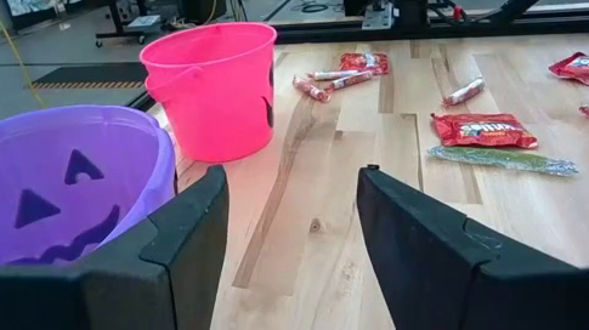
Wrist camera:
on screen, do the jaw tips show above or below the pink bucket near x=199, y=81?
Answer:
below
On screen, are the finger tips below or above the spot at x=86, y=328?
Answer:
above
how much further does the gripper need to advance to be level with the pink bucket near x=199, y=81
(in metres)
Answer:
0.250 m
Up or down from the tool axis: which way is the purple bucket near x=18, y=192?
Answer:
down
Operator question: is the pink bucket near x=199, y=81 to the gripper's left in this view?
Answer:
yes
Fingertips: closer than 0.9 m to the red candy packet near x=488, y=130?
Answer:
yes
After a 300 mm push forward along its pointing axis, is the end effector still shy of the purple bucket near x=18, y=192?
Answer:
no
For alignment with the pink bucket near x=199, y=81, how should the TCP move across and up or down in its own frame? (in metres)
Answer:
left: 0.064 m, down: 0.038 m
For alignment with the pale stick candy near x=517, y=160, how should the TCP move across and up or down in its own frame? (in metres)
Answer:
right: 0.223 m, down: 0.103 m
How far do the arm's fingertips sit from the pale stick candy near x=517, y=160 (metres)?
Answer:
0.330 m
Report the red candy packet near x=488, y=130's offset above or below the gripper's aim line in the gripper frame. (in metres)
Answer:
down: 0.092 m
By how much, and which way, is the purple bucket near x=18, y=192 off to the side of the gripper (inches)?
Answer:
left: 6.5 in
